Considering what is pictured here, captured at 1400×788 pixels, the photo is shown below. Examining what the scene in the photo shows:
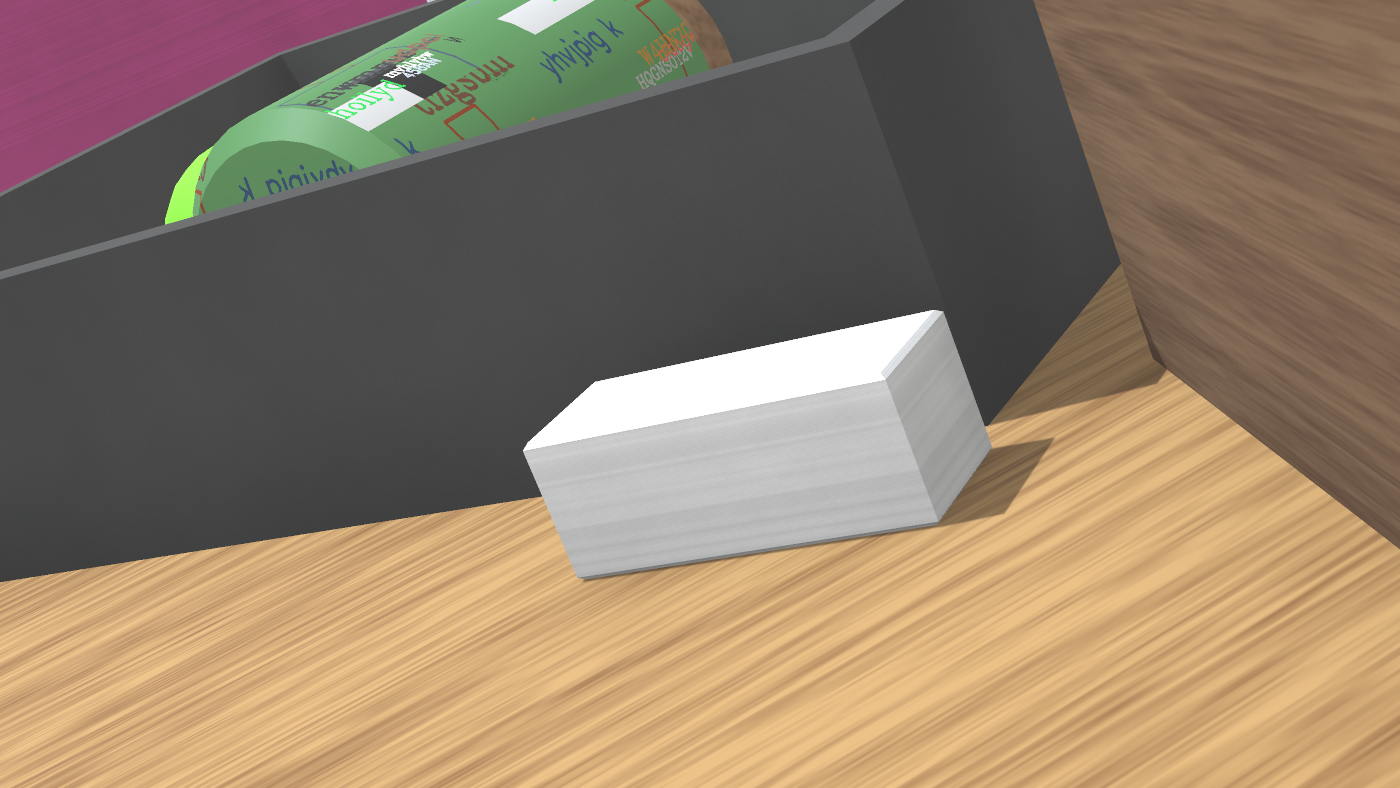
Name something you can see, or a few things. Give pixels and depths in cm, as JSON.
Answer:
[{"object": "block", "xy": [763, 449], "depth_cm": 37.5}]

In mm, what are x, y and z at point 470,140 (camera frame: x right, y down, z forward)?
(-46, -50, 439)

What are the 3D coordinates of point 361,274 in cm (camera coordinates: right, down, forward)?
(-7.0, -2.5, 45.8)

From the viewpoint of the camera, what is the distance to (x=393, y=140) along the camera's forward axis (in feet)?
1.685

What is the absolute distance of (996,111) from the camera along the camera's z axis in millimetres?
425

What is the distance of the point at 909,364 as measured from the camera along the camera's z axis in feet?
1.203

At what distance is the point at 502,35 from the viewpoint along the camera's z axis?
22.27 inches

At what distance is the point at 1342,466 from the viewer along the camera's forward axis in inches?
12.22

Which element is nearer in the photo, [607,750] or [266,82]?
[607,750]

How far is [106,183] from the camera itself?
74.8 centimetres

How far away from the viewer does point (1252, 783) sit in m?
0.259

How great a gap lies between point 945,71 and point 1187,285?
0.248ft

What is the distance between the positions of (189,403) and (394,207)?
86mm

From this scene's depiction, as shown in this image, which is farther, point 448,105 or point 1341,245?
point 448,105

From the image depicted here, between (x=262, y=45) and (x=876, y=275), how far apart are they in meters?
1.821

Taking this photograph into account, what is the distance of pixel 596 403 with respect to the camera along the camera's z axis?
1.328ft

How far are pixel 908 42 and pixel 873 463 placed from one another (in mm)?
82

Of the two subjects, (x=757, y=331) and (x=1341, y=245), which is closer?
(x=1341, y=245)
